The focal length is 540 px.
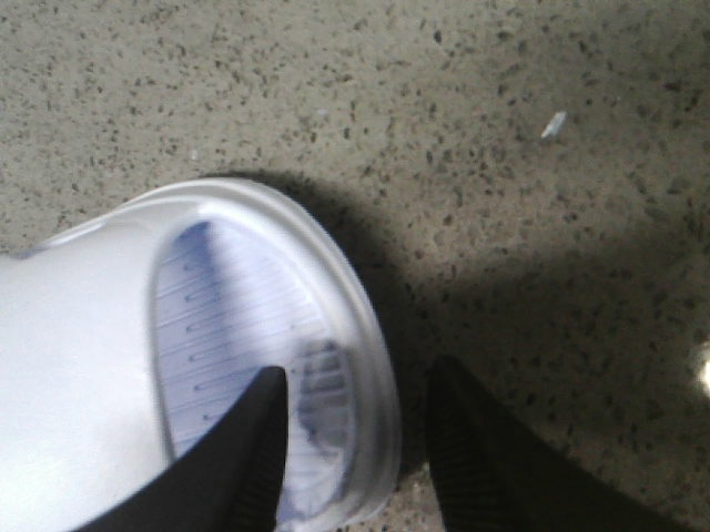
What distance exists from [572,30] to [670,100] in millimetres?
27

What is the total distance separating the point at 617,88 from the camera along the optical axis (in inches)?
4.74

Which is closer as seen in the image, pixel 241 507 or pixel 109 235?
pixel 241 507

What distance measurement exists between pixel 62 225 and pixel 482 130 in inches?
6.04

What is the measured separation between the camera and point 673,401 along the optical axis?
0.114m

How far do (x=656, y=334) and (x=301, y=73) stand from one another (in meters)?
0.112

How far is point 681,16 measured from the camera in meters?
0.115

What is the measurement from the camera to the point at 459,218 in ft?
0.442

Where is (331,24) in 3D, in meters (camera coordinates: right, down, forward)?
(-0.008, -0.064, 0.152)

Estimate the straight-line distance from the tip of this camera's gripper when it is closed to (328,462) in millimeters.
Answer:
18

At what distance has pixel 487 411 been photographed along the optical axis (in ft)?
0.293

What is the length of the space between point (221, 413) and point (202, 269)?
0.121ft

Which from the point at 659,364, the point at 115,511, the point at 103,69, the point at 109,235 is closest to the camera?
the point at 115,511

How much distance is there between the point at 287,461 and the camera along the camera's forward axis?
0.421ft

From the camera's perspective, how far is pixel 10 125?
0.699 feet

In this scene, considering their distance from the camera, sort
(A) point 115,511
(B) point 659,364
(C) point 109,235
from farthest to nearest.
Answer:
(C) point 109,235
(B) point 659,364
(A) point 115,511

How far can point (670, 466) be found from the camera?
4.49 inches

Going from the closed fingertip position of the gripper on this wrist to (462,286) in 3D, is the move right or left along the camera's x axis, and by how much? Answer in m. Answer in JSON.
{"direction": "right", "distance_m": 0.025}

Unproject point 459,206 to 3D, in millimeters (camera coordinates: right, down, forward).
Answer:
(25, -12, 135)

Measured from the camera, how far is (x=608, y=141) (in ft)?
0.396

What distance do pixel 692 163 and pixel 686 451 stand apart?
0.195 ft

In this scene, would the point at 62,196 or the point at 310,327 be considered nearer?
the point at 310,327

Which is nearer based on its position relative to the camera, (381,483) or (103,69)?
(381,483)

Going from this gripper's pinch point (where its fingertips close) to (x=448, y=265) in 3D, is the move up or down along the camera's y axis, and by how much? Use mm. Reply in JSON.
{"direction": "up", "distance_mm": 29}

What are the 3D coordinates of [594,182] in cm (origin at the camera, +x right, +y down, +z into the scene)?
(5.2, -1.6, 12.2)

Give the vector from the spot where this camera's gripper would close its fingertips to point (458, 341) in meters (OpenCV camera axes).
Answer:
(0.024, -0.010, 0.017)

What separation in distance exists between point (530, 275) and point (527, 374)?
0.075 feet
